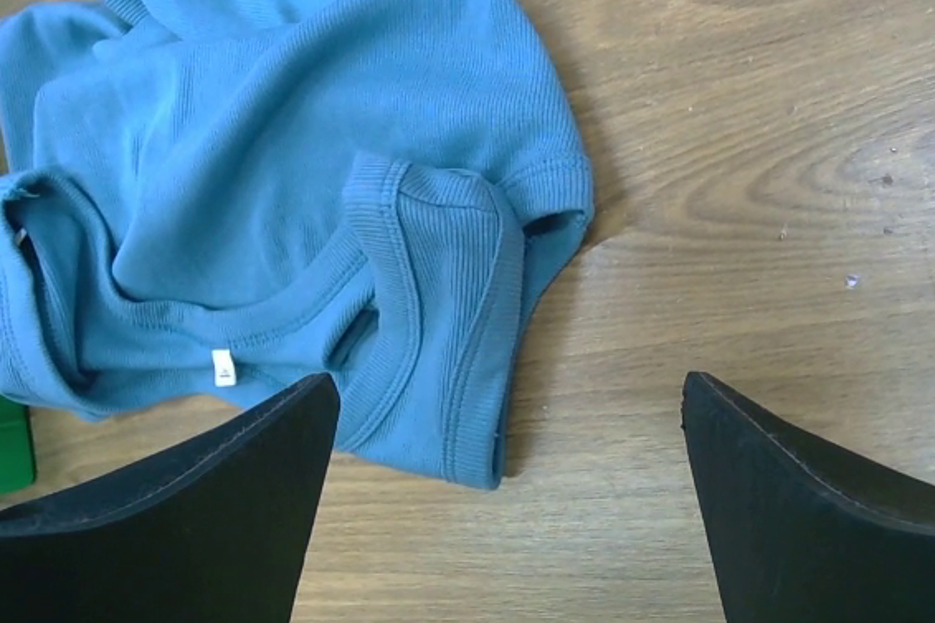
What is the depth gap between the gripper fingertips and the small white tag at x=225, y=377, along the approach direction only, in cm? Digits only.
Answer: 8.0
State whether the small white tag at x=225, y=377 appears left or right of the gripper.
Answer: left
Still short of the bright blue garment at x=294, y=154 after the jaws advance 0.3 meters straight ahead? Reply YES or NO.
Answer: NO
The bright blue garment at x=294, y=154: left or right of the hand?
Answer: left
